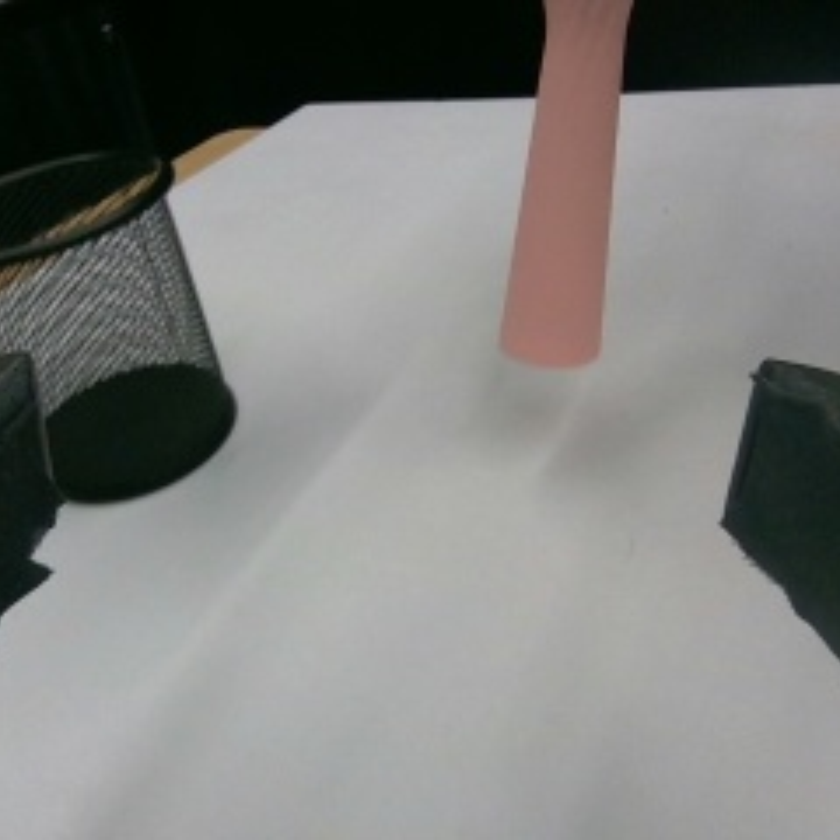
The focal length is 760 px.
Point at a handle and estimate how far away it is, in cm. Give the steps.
Pixel: (565, 194)
Opposite edges: (527, 178), (610, 186)
Size in pixels = √((610 - 527)² + (186 - 178)²) = 83 px
Real size ≈ 2.3 cm
Depth = focal length × real size / size in pixels = 760 × 2.3 / 83 = 21.1 cm
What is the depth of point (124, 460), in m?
0.27
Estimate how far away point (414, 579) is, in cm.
22.0
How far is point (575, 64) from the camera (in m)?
0.20
